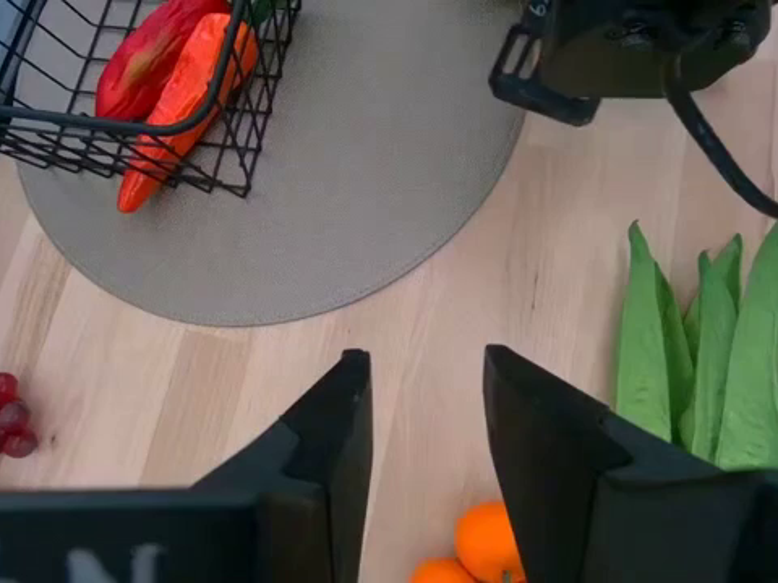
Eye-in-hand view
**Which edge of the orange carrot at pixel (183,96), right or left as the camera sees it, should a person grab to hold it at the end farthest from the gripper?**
left

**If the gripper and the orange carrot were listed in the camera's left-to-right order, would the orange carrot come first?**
yes

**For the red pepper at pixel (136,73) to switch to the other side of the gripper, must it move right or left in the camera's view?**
right

